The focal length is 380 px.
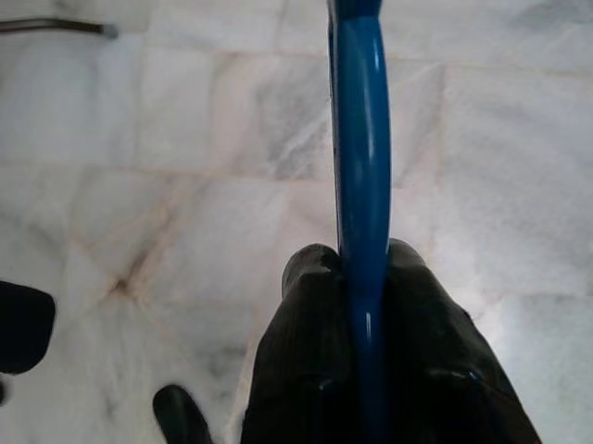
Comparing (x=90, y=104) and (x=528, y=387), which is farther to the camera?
(x=90, y=104)

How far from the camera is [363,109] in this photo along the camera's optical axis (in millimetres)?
65

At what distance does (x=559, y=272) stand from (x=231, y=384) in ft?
1.92

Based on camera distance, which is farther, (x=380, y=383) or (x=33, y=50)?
(x=33, y=50)

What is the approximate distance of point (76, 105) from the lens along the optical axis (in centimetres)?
80.1

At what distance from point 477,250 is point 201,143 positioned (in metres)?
0.55

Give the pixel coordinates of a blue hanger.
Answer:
[360, 139]

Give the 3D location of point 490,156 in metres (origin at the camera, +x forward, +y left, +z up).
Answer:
(0.675, -0.348, 0.112)

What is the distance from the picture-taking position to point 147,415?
630 mm

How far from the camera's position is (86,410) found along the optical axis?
63.8cm

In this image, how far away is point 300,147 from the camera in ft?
2.30

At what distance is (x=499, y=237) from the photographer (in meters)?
0.65

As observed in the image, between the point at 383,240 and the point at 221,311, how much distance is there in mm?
621

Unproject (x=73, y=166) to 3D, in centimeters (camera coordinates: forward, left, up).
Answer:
(78.7, 47.7, 11.1)

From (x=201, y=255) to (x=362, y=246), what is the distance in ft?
2.09

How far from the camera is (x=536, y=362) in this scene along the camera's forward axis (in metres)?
0.61

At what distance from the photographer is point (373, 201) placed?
6.5 cm
